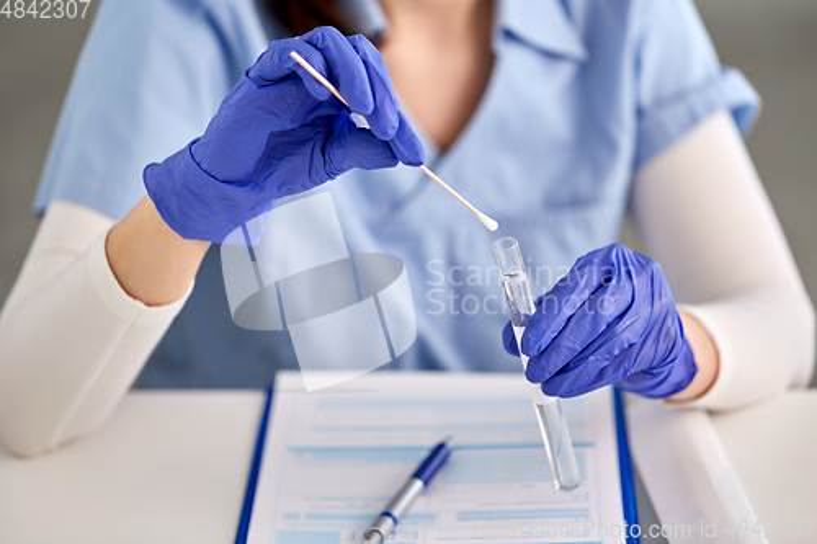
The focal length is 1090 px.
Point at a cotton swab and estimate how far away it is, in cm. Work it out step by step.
Position in the image: (422, 167)
Edge pixels: (290, 53), (495, 229)
Size in the image = sqrt((495 - 290)**2 + (229 - 53)**2) = 270 px
True size ~ 15.0 cm
Distance = focal length * true size / size in the image = 1090 * 15.0 / 270 = 60.6 cm
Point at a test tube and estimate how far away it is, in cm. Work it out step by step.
Position in the image: (541, 401)
Edge pixels: (502, 240), (571, 489)
Size in the image = sqrt((571 - 502)**2 + (489 - 240)**2) = 258 px
True size ~ 14.6 cm
Distance = focal length * true size / size in the image = 1090 * 14.6 / 258 = 61.7 cm
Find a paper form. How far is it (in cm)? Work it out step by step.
Position in the image: (399, 432)
Edge pixels: (265, 458), (618, 468)
Size in the image = sqrt((618 - 265)**2 + (468 - 458)**2) = 353 px
True size ~ 20.9 cm
Distance = focal length * true size / size in the image = 1090 * 20.9 / 353 = 64.5 cm
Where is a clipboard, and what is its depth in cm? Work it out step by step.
Position in the image: (621, 458)
Edge pixels: (249, 477), (631, 468)
Size in the image = sqrt((631 - 249)**2 + (477 - 468)**2) = 382 px
True size ~ 21.7 cm
Distance = focal length * true size / size in the image = 1090 * 21.7 / 382 = 61.9 cm
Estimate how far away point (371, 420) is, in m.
0.68
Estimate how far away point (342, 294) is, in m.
0.62
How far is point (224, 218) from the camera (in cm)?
59.6
